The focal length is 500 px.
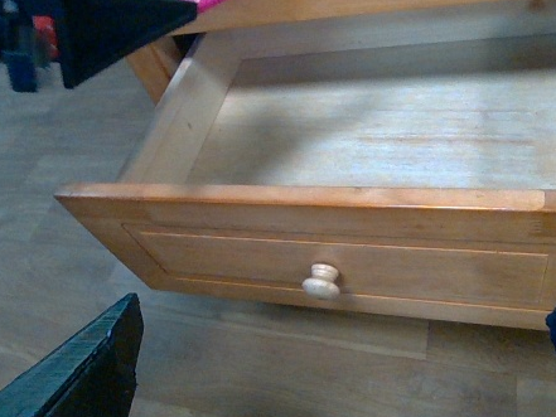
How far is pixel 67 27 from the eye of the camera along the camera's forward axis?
0.788 feet

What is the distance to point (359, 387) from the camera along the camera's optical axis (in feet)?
2.023

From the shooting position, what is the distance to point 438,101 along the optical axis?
0.445 metres

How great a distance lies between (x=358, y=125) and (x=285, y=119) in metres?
0.076

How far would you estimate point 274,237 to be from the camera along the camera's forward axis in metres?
0.327

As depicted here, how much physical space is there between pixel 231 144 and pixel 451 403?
38.6cm

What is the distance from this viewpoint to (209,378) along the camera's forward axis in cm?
68.7

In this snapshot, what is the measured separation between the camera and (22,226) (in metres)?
1.014

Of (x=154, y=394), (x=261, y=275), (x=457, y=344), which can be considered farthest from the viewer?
(x=154, y=394)

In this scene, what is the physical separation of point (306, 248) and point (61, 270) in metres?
0.713

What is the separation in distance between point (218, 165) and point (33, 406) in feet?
1.380

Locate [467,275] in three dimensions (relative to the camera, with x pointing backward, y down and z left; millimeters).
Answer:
(-302, 41, -115)

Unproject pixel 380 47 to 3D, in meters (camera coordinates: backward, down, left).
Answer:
(-0.512, -0.168, -0.106)

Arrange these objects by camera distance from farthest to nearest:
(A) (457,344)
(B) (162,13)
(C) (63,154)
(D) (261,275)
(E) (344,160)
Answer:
1. (C) (63,154)
2. (A) (457,344)
3. (E) (344,160)
4. (D) (261,275)
5. (B) (162,13)

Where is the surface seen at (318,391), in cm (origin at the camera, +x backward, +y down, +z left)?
(-63.1, 22.9, -5.1)

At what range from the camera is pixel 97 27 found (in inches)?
9.93

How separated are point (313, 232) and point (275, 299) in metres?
0.119

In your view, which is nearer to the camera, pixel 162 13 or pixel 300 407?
pixel 162 13

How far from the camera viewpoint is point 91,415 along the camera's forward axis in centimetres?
8.1

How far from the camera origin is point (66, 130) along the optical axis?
3.857ft

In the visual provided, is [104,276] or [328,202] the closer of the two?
[328,202]

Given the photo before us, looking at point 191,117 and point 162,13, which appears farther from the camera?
point 191,117

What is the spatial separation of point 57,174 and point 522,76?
0.947m
